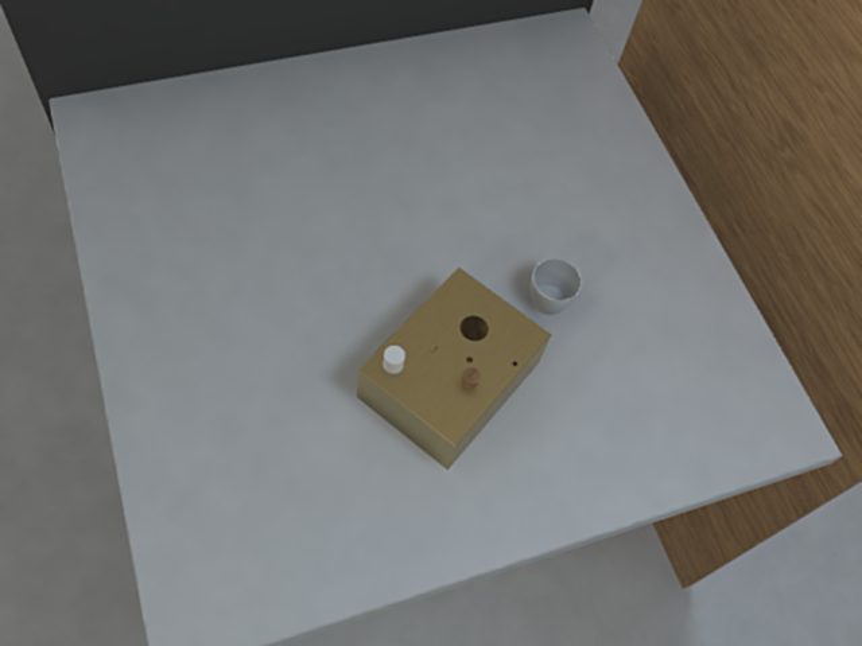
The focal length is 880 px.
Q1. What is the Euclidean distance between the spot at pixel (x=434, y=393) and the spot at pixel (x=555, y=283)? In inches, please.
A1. 9.5in.

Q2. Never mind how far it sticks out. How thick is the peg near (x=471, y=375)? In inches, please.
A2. 0.7in.

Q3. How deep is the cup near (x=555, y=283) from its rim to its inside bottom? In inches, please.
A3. 1.8in.

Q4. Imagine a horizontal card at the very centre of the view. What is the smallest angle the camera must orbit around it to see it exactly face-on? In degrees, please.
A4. 29°.

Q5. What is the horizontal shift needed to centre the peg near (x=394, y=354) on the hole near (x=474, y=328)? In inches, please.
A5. 3.8in.

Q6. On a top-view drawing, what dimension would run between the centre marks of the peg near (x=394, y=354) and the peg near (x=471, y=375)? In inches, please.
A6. 3.2in.

